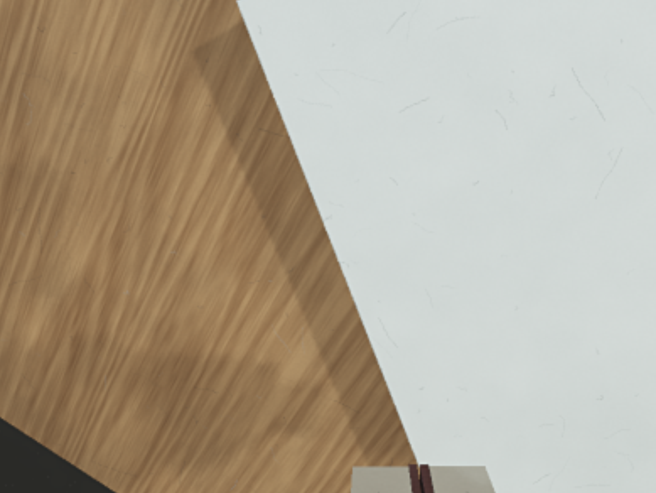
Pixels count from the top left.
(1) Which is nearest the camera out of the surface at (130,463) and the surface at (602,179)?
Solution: The surface at (602,179)
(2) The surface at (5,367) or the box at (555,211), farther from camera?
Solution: The surface at (5,367)
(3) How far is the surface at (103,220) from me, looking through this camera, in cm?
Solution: 33.7 centimetres
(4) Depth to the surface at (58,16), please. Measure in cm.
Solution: 30.0 centimetres
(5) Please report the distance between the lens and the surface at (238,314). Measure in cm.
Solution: 33.4 centimetres
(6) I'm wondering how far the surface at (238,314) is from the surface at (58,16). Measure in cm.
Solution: 14.2 centimetres
